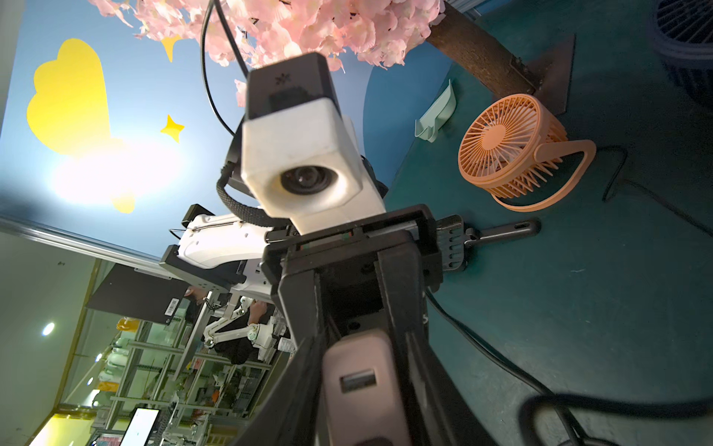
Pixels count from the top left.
> How should the jaws travel relative to themselves to get to the orange desk fan @ (513, 144)?
0.200 meters right, then 0.013 meters up, then 0.271 meters forward
